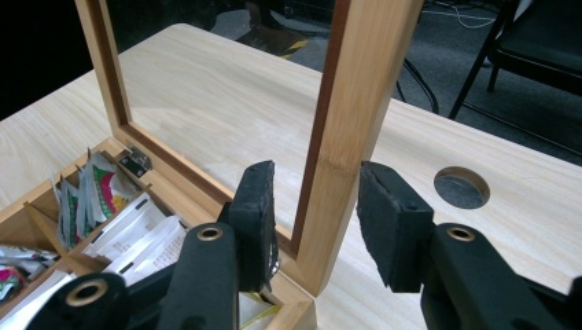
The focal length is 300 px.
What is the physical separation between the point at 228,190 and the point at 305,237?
0.222 ft

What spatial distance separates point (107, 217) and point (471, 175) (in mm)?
327

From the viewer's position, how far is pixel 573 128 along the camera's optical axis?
3.608 feet

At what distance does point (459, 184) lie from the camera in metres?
0.293

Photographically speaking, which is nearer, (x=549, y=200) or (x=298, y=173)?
(x=298, y=173)

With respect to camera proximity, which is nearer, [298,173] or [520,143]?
[298,173]

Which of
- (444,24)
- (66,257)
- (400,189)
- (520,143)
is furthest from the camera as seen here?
(444,24)

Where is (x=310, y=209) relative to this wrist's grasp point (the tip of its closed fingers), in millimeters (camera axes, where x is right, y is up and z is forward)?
(1, -15, 28)

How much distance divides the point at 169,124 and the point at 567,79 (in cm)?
93.3

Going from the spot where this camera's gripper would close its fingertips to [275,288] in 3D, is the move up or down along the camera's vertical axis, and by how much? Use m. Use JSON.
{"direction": "down", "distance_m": 0.066}

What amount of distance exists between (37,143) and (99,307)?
45.0 cm

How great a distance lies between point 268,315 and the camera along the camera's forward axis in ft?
0.603

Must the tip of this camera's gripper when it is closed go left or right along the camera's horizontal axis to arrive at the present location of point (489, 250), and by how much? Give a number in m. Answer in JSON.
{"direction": "right", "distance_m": 0.033}

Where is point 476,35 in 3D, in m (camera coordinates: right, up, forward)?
(0.962, 0.668, 1.526)

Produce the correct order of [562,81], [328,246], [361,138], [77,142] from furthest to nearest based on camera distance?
[562,81] → [77,142] → [328,246] → [361,138]

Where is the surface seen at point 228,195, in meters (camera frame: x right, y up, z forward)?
(-0.041, -0.020, 0.196)

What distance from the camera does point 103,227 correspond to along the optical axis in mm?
210

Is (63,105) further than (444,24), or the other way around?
(444,24)

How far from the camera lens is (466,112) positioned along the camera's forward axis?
1185 mm

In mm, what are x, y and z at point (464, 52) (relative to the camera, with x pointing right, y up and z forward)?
(847, 543, 1441)

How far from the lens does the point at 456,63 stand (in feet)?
4.576

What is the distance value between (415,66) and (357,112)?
1.503 metres

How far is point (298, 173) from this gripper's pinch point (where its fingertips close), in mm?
39

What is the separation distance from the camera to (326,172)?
4.92 inches

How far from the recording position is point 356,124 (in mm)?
106

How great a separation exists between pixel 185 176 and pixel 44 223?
0.113 metres

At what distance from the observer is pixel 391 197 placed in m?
0.076
